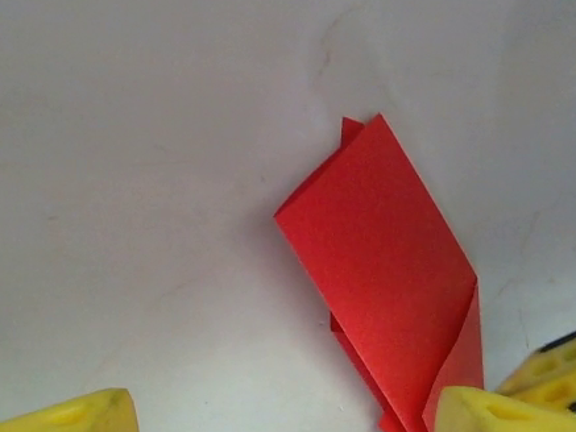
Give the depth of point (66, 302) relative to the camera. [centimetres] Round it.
roughly 17 cm

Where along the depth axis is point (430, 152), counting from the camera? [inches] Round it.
roughly 11 in

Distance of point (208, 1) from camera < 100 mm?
no

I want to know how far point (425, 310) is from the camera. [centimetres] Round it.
roughly 24 cm

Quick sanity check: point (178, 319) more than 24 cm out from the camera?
no

